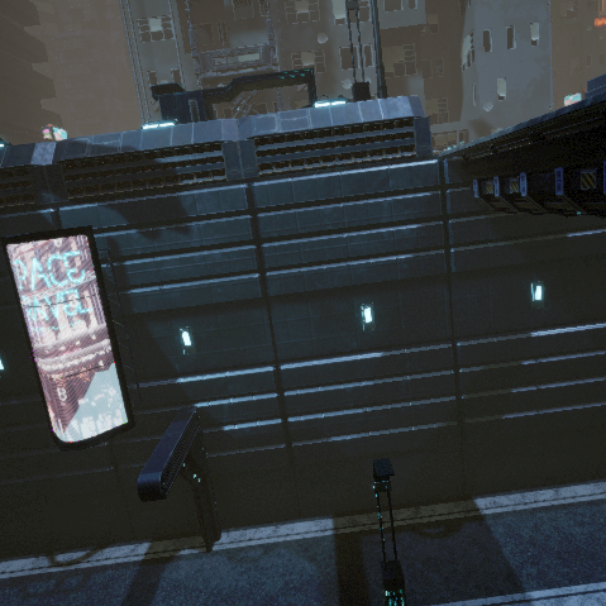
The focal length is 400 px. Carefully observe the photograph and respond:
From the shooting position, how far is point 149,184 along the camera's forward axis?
41.6ft

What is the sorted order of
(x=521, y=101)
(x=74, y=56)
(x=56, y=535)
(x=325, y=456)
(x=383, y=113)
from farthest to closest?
(x=74, y=56) → (x=521, y=101) → (x=56, y=535) → (x=325, y=456) → (x=383, y=113)

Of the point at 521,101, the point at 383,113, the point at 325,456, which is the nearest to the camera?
the point at 383,113

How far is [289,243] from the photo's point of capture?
1267cm

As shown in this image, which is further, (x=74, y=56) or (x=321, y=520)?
(x=74, y=56)

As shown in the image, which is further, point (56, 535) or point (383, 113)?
point (56, 535)

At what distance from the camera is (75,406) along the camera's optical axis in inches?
554

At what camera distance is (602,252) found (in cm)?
1263

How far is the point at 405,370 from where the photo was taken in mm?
13672

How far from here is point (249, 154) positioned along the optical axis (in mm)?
12329

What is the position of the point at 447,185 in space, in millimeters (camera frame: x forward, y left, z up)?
(12252, -4532, 3713)

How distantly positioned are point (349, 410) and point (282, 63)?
784 inches

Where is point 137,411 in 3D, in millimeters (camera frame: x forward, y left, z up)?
(14183, 5540, -3587)

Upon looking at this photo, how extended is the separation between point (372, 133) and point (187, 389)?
1023 centimetres

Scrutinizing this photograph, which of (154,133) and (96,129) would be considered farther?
(96,129)

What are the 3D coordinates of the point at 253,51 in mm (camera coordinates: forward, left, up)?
(21720, 2745, 14160)

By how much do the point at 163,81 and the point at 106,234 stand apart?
54.7 feet

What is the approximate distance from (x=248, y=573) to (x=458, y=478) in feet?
25.3

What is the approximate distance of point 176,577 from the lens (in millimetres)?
13810

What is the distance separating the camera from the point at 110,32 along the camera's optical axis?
52410mm

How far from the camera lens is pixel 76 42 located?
163 ft

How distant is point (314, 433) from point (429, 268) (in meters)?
6.79

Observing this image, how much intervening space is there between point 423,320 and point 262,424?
21.2 ft
